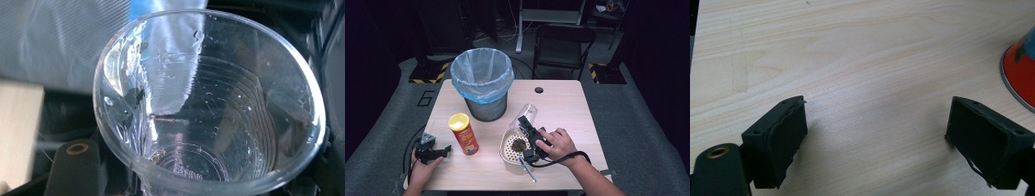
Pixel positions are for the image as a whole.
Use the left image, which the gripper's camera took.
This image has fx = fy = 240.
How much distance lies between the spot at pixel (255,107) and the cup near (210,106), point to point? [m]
0.039 m

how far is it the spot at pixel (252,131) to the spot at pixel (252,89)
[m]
0.024 m

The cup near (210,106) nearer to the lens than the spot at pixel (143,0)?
Yes

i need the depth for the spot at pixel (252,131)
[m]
0.135 m

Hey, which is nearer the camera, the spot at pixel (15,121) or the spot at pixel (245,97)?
The spot at pixel (245,97)

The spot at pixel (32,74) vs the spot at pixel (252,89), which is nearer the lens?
The spot at pixel (252,89)

